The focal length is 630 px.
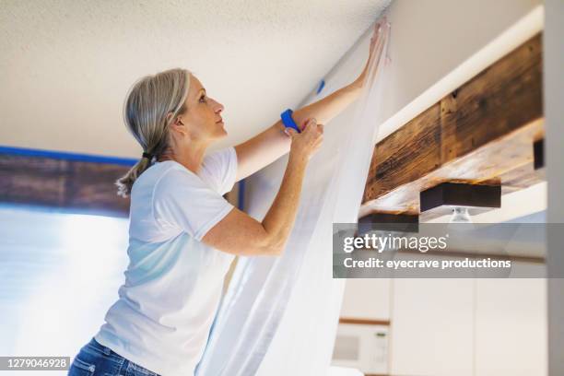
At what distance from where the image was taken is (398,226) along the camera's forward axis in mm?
2295

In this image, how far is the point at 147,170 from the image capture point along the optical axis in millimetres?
1396

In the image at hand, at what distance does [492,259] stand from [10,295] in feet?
9.30

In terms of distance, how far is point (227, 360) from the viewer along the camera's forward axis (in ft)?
5.90

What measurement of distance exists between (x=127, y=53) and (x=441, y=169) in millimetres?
1270

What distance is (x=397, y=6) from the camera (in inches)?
65.1

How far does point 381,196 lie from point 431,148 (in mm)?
396

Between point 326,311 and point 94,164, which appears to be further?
point 94,164

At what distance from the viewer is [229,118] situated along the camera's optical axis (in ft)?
9.50

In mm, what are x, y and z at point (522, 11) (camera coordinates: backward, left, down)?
(-1075, -411, -301)

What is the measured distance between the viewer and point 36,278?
360cm

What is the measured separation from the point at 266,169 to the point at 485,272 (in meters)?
1.96

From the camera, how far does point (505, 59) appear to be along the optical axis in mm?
1201

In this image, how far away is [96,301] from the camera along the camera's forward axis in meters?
3.61

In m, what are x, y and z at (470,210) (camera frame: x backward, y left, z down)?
(-1.68, -0.50, 0.06)

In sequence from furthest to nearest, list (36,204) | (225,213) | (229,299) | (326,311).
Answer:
(36,204) > (229,299) > (326,311) > (225,213)

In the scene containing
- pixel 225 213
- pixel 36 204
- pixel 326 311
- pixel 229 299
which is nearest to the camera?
pixel 225 213

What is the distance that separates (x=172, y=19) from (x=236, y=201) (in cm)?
204

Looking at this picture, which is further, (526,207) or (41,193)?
(41,193)

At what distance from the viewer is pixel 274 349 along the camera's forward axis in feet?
5.35

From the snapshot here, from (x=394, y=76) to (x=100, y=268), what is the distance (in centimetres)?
255

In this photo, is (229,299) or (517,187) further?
(229,299)

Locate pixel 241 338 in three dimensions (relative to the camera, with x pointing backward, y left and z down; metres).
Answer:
(-1.80, 0.11, 0.43)
